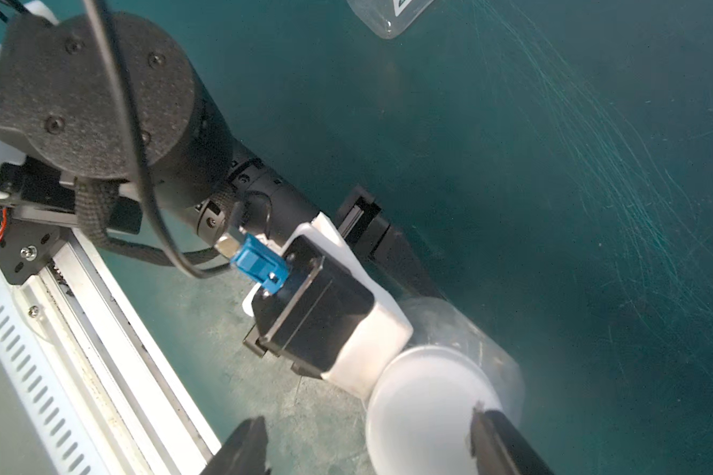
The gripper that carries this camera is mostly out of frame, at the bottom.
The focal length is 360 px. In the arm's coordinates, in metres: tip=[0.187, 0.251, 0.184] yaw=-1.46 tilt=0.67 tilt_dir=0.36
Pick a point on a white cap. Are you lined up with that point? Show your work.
White cap: at (429, 388)
Spot straight below the gripper: (370, 427)
Gap right in the picture ≈ 0.018 m
Gap up in the picture ≈ 0.011 m
Picture right, in the arm's axes = (cos(yaw), sin(yaw)) = (cos(-1.46), sin(-1.46)) = (0.111, -0.994)
Picture up, in the arm's axes = (-sin(yaw), cos(yaw)) = (0.994, 0.111)
Move = gap right * picture right + gap up * picture up = 0.018 * (0.111, -0.994) + 0.011 * (0.994, 0.111) = (0.013, -0.017) m
New position = tip + move = (0.187, 0.251) + (0.013, -0.017) = (0.200, 0.234) m
Length of the move = sqrt(0.013^2 + (-0.017)^2) = 0.021 m
Lined up (within 0.02 m)? 0.021 >= 0.02, so no
